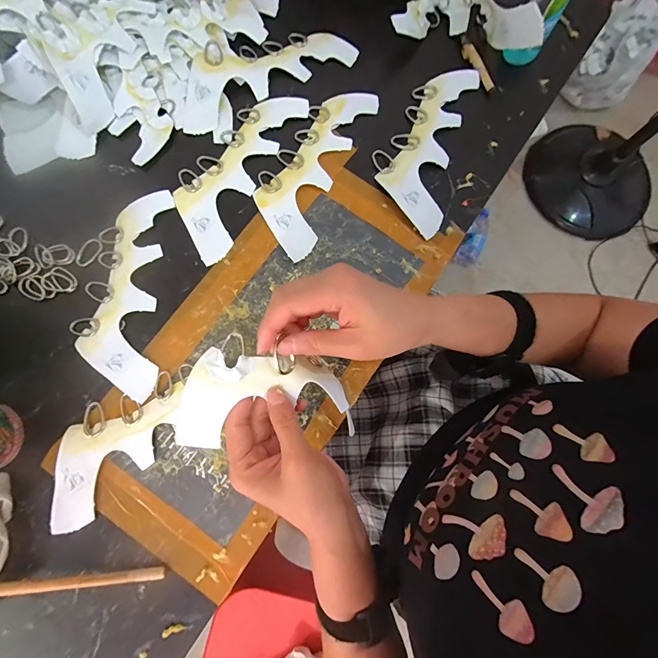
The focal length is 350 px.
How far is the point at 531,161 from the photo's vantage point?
53.98 inches

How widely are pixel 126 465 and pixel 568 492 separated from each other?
14.54 inches

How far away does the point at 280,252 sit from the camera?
383mm

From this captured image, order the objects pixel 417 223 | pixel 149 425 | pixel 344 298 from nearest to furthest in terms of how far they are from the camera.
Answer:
pixel 344 298
pixel 149 425
pixel 417 223

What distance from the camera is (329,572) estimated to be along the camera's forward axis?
26.6 centimetres

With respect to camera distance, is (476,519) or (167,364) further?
(167,364)

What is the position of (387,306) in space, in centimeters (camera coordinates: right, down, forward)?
(4.2, -1.6, 24.8)

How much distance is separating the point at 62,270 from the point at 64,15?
0.906 feet

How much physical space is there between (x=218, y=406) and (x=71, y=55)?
0.415 meters

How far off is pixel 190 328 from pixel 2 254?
0.221m

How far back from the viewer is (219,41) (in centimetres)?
42.4

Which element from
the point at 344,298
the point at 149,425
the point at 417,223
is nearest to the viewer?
the point at 344,298

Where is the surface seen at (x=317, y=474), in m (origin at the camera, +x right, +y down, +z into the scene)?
(-0.008, 0.106, 0.252)

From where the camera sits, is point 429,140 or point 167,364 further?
point 429,140

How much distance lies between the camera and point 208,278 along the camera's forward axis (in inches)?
14.82

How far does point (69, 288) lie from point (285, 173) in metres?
0.267

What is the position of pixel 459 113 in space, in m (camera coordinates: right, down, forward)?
(0.157, -0.259, 0.418)

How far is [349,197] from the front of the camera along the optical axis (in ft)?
1.313

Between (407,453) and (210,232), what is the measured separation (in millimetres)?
340

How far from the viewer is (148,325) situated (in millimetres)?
367

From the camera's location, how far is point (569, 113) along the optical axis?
1.379 meters

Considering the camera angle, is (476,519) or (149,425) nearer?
(476,519)

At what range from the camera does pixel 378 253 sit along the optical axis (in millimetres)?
389
